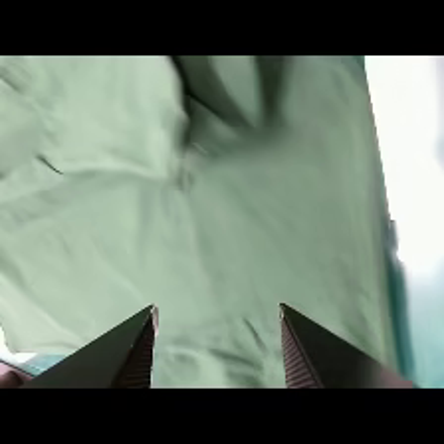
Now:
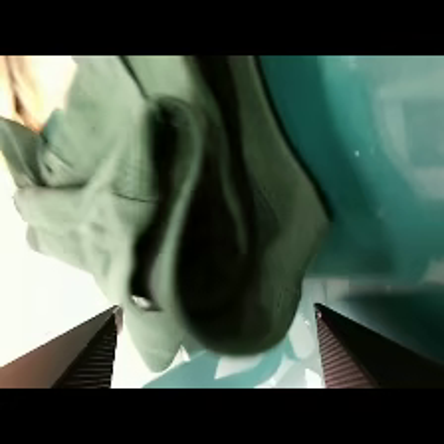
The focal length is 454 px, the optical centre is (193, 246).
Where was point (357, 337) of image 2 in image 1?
on the gripper
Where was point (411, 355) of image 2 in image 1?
on the gripper
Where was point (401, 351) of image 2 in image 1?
on the gripper
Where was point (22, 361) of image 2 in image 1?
on the gripper
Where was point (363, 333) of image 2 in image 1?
on the gripper
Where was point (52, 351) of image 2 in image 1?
on the gripper
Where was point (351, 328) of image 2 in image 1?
on the gripper
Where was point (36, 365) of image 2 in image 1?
on the gripper
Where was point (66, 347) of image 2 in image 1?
on the gripper
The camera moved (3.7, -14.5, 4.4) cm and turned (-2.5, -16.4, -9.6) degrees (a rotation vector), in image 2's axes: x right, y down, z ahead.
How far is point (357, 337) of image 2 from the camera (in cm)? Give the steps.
Same point in image 1: it moves with the camera, so can't triangulate
Depth by eye ≈ 13.6 cm
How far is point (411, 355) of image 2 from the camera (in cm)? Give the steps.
Same point in image 1: it moves with the camera, so can't triangulate
Depth by eye ≈ 12.6 cm
